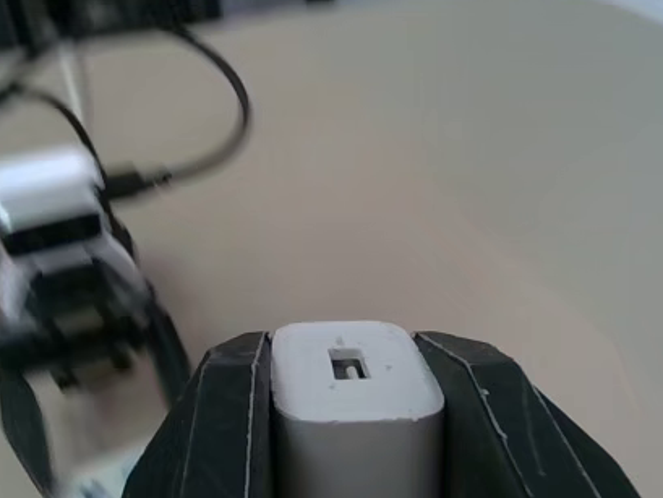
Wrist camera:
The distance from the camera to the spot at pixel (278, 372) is 3 in.
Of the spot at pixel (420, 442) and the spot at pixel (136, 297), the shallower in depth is the spot at pixel (420, 442).
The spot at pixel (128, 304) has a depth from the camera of 12 in.
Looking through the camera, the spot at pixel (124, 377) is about 13 in away.
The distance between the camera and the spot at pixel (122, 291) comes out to 12 in.
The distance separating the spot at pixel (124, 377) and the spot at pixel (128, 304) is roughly 2 in.
